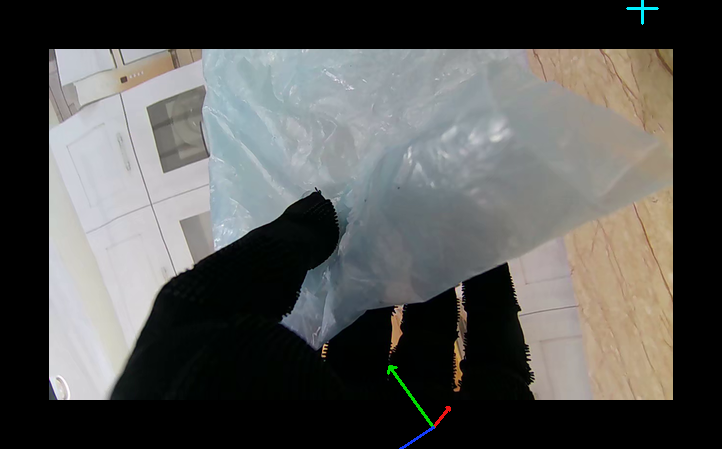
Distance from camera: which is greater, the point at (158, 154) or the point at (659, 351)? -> point at (158, 154)
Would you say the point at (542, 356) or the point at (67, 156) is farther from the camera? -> point at (67, 156)
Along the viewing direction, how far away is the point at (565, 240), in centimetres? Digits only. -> 39.3
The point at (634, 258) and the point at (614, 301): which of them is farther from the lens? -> point at (614, 301)
